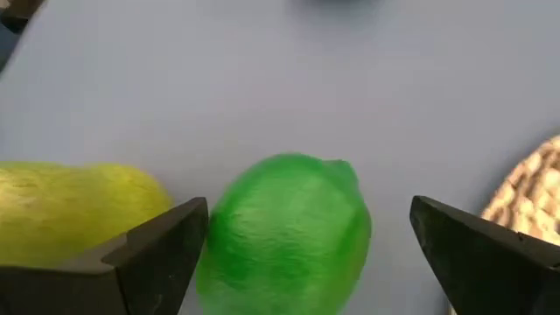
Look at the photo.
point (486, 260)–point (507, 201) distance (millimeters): 105
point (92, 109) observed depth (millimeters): 192
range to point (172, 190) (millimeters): 169
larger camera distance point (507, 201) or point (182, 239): point (507, 201)
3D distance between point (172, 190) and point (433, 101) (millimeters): 172
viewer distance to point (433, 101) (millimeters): 180
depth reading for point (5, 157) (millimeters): 181
